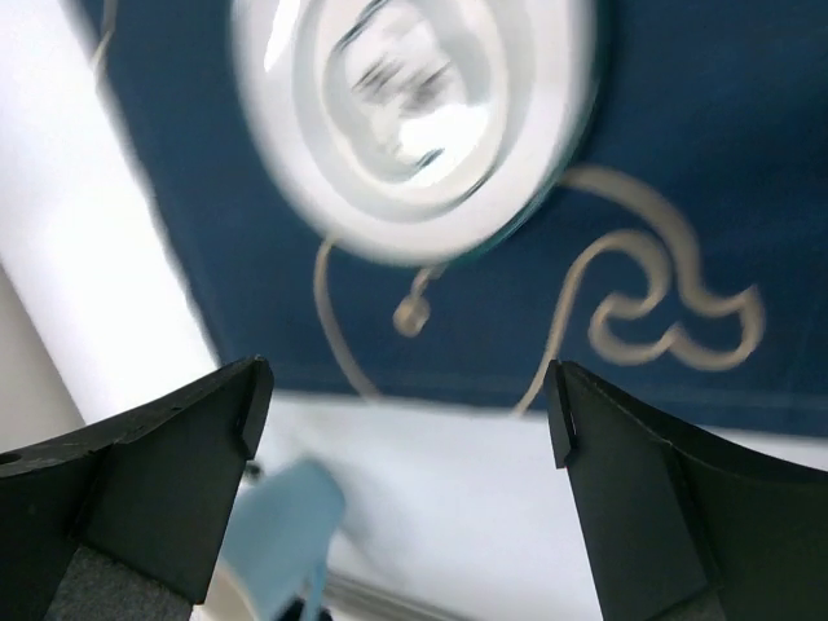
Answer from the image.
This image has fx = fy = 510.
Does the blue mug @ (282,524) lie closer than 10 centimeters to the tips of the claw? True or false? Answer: False.
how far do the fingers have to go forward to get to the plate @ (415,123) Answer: 134 millimeters.
